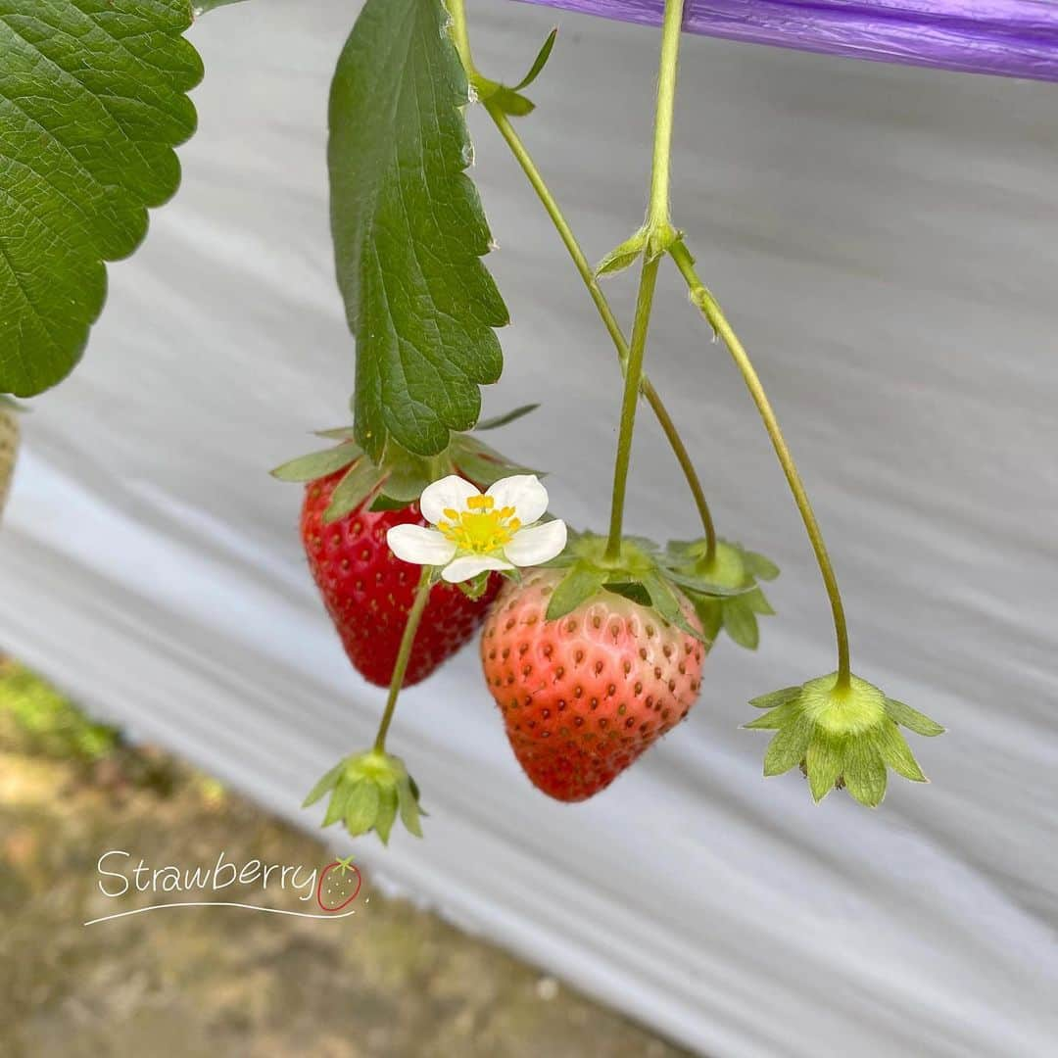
Query: Ranking the red strawberry at pixel (585, 682) and the hairy stem at pixel (777, 441) by distance from the camera, which comes out farther?
Result: the red strawberry
Query: Let's figure out how wide the red strawberry at pixel (585, 682) is. In centimeters, please. Round it.
Result: 3 cm
Query: real length of the hairy stem at pixel (777, 441), in centimeters? Round it.
Result: 6 cm
Query: The green stem at pixel (605, 314) length, in centimeters? Round it.
Result: 7 cm
